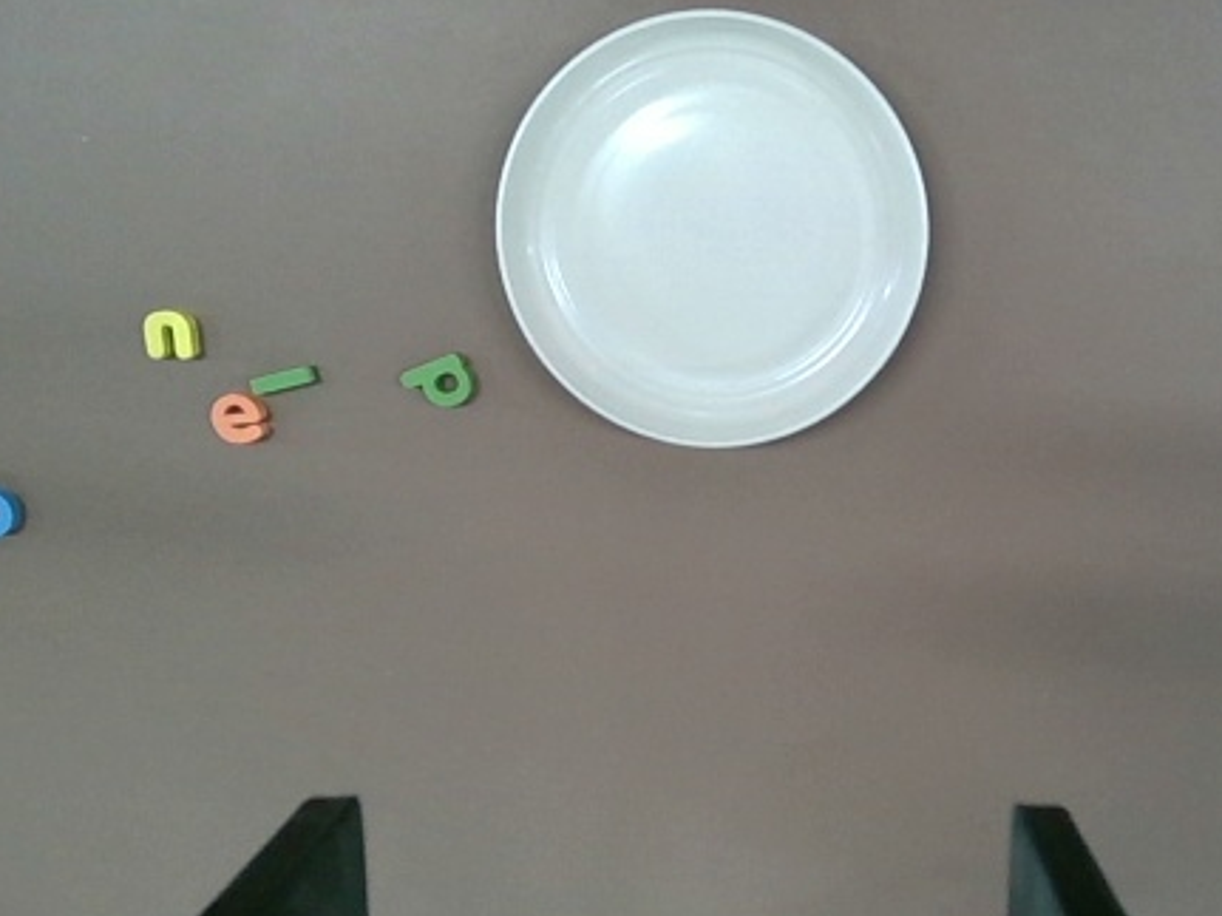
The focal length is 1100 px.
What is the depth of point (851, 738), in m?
0.590
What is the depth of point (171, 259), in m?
0.537
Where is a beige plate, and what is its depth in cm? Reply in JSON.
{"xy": [713, 228], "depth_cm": 52.3}
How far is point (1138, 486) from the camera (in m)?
0.552
